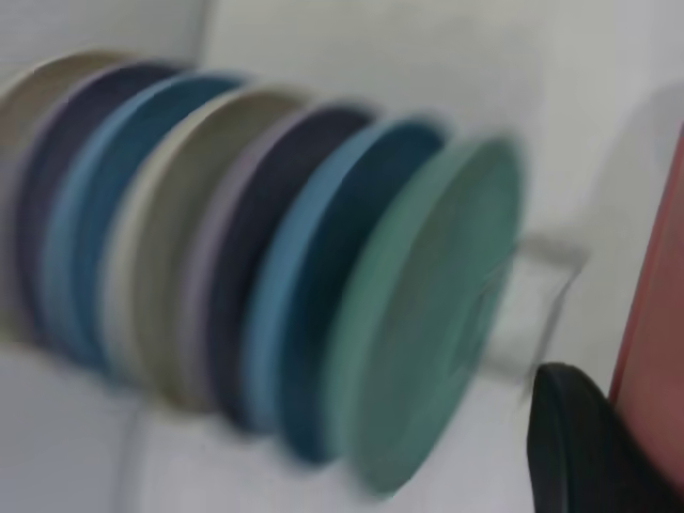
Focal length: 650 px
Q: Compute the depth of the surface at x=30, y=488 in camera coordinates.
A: I'd estimate 478 mm.
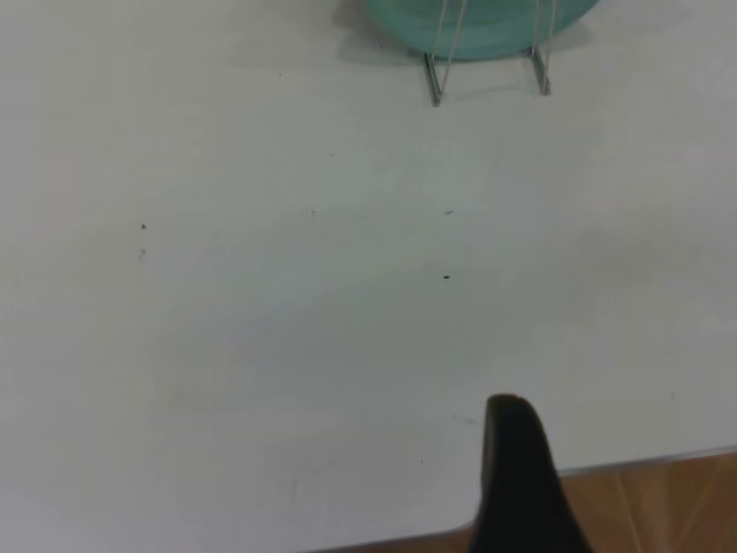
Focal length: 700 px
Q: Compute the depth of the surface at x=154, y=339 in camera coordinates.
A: I'd estimate 463 mm.
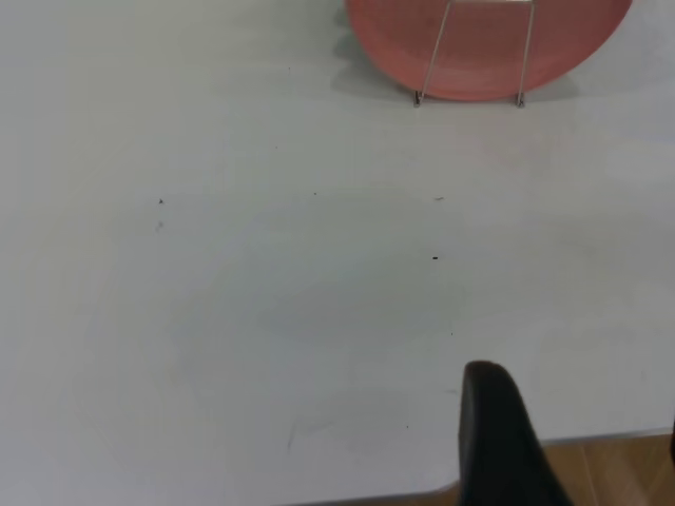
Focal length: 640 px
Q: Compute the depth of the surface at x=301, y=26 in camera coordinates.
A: I'd estimate 583 mm.
